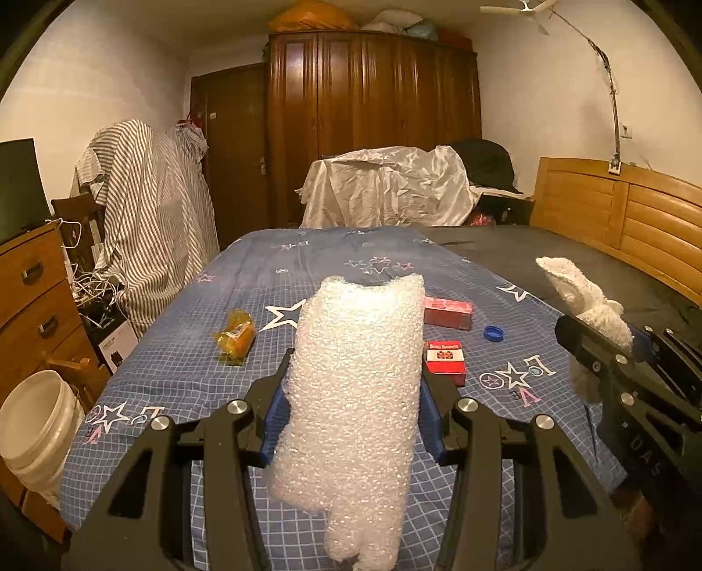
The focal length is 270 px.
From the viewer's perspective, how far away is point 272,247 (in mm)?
997

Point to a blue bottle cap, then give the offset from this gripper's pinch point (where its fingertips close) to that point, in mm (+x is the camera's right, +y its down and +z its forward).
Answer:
(495, 332), offset (272, 42, 336)

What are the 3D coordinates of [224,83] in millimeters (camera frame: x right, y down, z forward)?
(-1292, -2081, 1848)

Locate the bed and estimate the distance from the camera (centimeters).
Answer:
[184,363], 36.2 centimeters

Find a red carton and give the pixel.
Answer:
(448, 312)

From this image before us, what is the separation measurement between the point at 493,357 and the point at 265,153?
2584mm

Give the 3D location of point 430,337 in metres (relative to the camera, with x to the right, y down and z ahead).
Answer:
(0.140, 0.082, 0.476)

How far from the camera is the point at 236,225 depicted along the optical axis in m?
2.447

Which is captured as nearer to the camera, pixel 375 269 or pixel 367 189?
pixel 375 269

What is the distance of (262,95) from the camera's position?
1992 mm

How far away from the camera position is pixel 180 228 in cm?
137.3

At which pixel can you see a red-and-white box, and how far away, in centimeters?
(446, 360), 35.6 centimeters

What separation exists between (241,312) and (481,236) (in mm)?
1220

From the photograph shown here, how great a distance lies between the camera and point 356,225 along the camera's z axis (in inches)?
65.02

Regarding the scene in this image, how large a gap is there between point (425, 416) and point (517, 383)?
355 mm

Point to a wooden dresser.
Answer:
(30, 285)

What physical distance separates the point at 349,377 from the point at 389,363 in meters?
0.017

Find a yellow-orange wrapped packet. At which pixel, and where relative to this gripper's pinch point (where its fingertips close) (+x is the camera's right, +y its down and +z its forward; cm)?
[238,335], offset (-18.1, 3.3, 26.1)

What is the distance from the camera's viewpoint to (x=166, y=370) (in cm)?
33.5

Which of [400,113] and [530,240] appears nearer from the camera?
[530,240]

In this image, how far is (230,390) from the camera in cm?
32.2

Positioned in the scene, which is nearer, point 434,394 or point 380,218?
point 434,394

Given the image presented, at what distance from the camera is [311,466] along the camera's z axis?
80 millimetres
